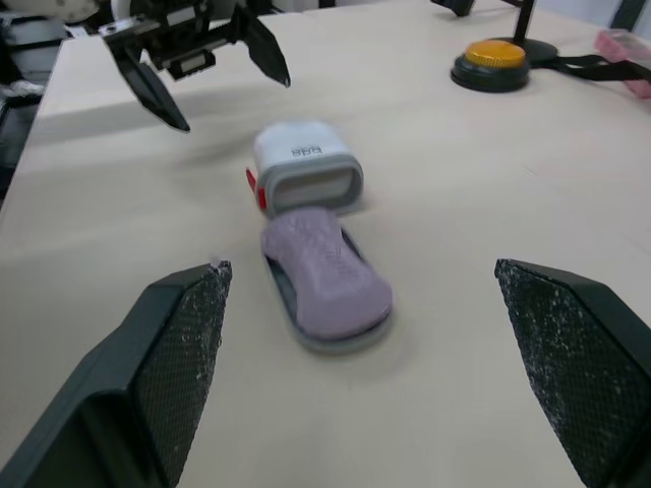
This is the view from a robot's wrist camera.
Determine whether the point at 278,155 is positioned at a distance of less than 10 centimeters from the camera.
Answer:
no
Determine whether the point at 188,286 is positioned at a distance of less than 20 centimeters from the camera.
Answer:
yes
Determine whether the point at 594,66 is positioned at a distance of less than 97 centimeters from the camera.
Answer:
yes
Determine whether the point at 340,185 is positioned at a distance of less than 10 centimeters from the camera.
Answer:
no
Determine whether the point at 319,118 is positioned at a distance of less than 80 centimeters from the camera.
Answer:
yes
